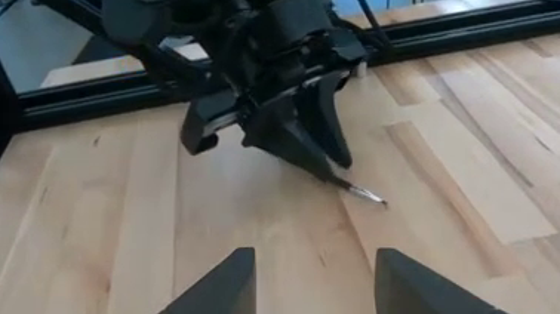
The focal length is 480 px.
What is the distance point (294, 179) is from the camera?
0.41 meters

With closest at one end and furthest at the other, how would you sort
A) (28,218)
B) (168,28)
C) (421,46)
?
(168,28) < (28,218) < (421,46)

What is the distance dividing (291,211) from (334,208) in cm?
3.4

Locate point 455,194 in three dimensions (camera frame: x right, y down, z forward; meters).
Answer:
(0.137, 0.030, 0.376)

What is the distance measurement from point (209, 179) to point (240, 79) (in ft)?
0.35

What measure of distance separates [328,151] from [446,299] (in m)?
0.32

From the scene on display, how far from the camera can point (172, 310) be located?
0.07 m

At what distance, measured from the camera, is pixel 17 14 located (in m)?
4.06

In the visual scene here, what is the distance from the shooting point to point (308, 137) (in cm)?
38.1

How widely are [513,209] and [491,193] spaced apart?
23mm

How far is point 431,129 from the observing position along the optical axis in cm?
45.4

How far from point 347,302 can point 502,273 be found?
103 millimetres

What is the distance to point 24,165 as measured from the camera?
0.49m

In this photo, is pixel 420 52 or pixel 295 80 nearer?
pixel 295 80

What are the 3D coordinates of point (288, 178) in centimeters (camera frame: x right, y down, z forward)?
(0.7, 1.9, 41.8)

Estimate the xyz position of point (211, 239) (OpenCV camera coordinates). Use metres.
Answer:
(-0.053, 0.064, 0.367)

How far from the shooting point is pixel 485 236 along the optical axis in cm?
33.5

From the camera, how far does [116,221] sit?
0.40 m

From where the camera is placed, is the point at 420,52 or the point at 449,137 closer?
the point at 449,137

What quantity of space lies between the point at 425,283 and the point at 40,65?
130.26 inches

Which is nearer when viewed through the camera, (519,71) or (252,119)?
(252,119)

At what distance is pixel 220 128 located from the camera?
1.213ft

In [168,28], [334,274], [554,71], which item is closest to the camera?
[334,274]
